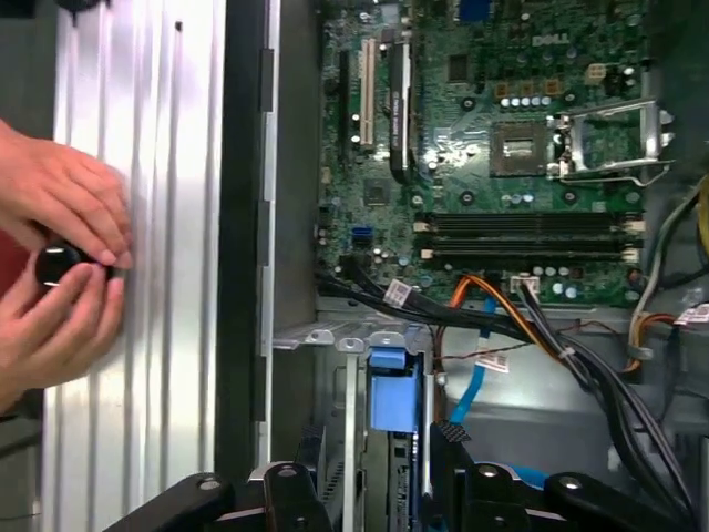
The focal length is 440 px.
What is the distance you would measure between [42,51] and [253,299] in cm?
178.8

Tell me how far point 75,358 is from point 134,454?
110 millimetres

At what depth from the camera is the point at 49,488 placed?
0.440 meters

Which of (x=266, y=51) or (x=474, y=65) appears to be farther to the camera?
(x=474, y=65)

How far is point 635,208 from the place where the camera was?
318 mm

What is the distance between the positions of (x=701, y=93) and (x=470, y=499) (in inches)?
11.36

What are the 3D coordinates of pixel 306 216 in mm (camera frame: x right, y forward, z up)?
(-34, 328, 40)

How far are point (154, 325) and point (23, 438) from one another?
1.188 metres

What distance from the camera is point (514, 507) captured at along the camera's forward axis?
0.319ft

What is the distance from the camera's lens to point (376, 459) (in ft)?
0.715

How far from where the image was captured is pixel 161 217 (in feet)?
1.382

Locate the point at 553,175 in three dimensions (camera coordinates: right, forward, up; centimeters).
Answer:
(15.2, 32.9, 7.2)

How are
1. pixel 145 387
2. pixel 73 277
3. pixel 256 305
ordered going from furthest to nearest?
pixel 145 387
pixel 73 277
pixel 256 305

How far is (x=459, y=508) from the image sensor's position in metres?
0.115

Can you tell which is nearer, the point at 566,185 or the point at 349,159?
the point at 566,185

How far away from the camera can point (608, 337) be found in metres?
0.326

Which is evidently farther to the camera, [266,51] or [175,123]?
[175,123]

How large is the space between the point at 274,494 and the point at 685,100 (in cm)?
33.2

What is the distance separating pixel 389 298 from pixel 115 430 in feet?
1.052

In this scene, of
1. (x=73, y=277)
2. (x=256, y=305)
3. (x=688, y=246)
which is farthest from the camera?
(x=73, y=277)

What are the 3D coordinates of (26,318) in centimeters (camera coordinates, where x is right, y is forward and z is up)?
(-26.7, 35.6, -3.9)

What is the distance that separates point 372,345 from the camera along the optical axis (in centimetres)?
21.4

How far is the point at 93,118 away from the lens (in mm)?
441
